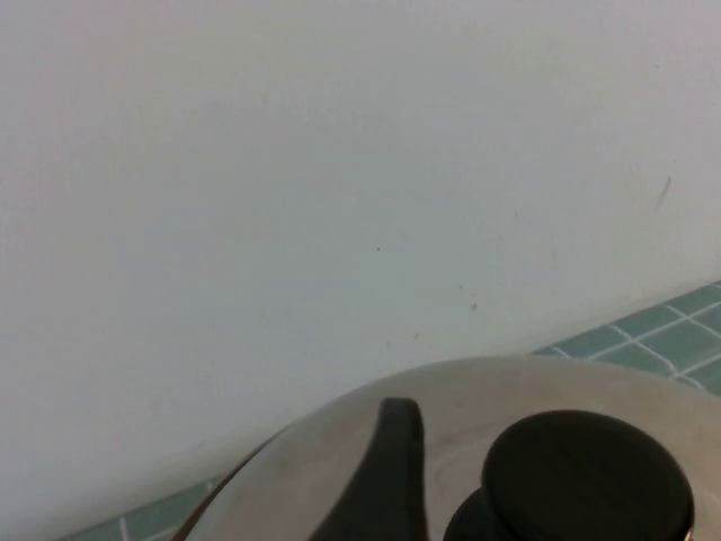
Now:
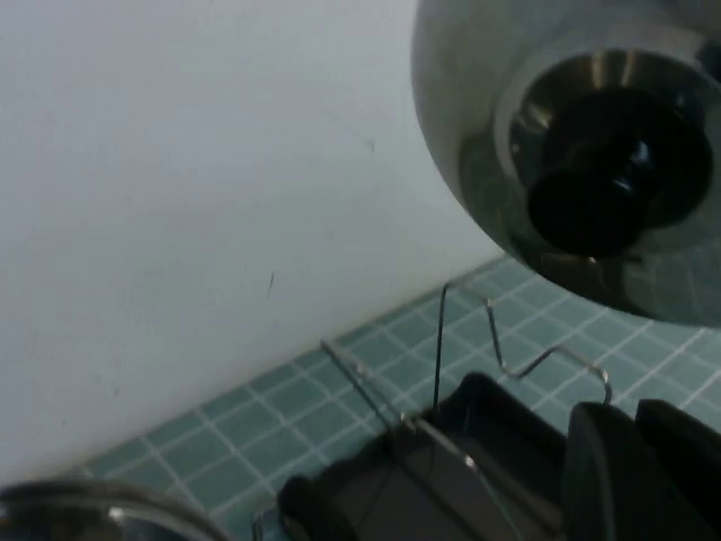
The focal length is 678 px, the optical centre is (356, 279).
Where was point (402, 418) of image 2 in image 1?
out of view
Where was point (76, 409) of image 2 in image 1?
[429, 331]
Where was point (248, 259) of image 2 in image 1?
[636, 168]
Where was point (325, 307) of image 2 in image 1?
[702, 246]
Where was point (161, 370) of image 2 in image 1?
[519, 298]
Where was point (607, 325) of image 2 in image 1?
out of view
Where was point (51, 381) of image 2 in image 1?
[413, 291]
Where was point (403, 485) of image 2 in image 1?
out of view
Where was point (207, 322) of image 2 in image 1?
[577, 245]
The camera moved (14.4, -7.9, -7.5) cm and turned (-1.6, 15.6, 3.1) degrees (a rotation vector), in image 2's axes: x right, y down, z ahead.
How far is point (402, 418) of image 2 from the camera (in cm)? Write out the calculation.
Same point in image 1: out of view, so can't triangulate
Depth by eye ≈ 59.4 cm
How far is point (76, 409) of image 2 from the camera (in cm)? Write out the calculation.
Same point in image 1: (429, 331)
Lens distortion: small
Corrected for the turn = (429, 331) rotated by (1.6, -15.6, -3.1) degrees = (245, 313)
Parallax in x = 245 − 76 = 169 px
Pixels from centre = 245 − 356 = -111 px
Depth = (focal length × move right − pixels from centre × move ahead) / parallax = (678 × 14.4 − (-111) × (-7.5)) / 169 = (9763.2 − 832.5) / 169 = 8930.7 / 169 = 52.8 cm
